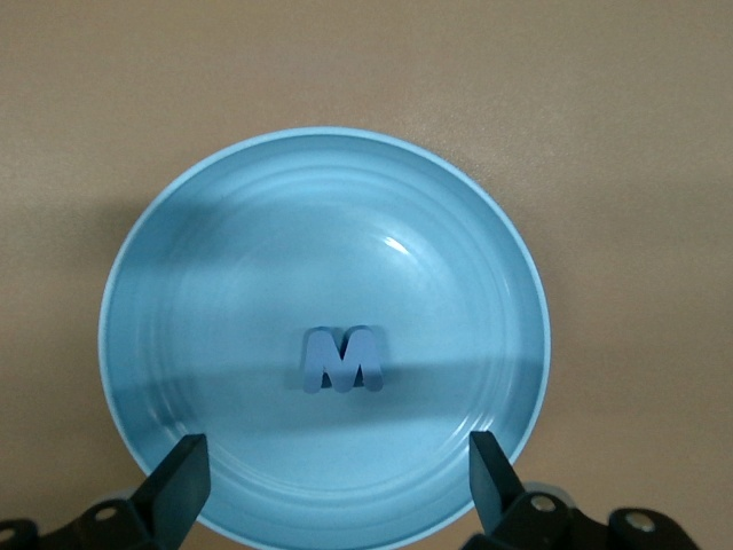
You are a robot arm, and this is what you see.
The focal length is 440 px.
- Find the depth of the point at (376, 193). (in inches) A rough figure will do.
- 8 inches.
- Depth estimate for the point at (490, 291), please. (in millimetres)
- 209 millimetres.
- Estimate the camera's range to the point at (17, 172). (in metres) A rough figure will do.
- 0.20 metres.
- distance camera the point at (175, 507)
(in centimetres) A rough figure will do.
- 12 centimetres.
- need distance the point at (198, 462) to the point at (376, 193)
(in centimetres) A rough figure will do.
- 13 centimetres.
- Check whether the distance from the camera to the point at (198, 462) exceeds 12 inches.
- No.
